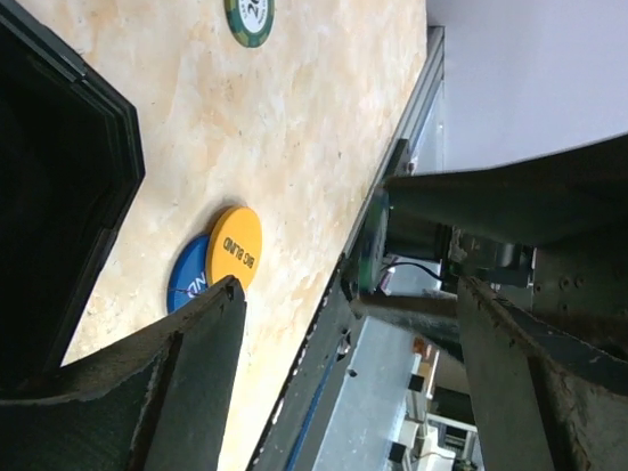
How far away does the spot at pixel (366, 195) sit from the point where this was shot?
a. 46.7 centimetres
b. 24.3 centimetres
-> a. 46.7 centimetres
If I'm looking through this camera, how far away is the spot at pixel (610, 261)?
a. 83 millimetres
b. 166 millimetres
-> b. 166 millimetres
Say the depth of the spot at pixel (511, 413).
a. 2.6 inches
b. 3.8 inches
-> b. 3.8 inches
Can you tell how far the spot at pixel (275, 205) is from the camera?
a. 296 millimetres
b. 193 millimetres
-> a. 296 millimetres
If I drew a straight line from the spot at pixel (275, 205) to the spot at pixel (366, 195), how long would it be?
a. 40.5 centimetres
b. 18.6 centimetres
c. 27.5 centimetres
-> b. 18.6 centimetres
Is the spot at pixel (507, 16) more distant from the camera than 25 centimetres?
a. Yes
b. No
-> a. Yes
